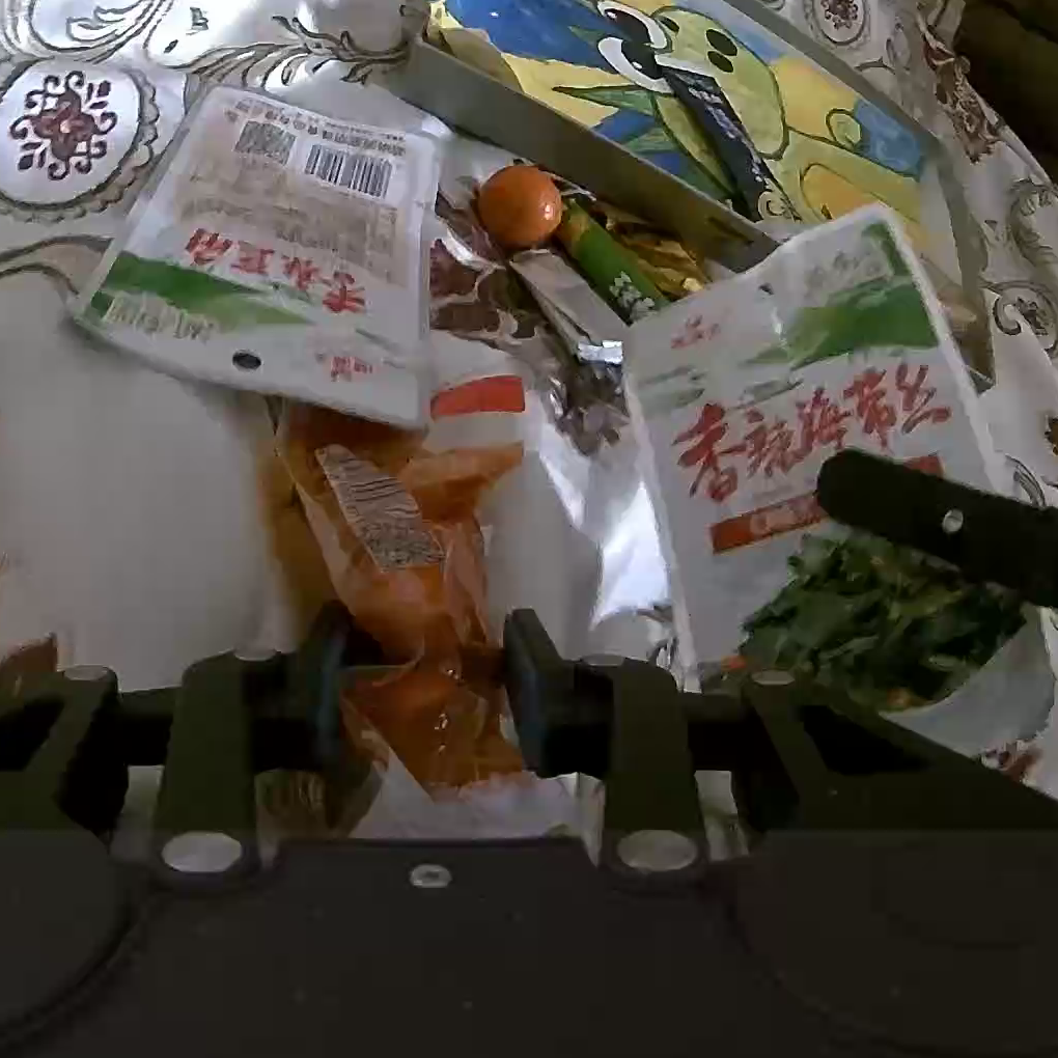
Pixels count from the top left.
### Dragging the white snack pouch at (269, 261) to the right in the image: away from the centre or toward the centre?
toward the centre

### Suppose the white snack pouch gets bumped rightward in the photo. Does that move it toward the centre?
yes

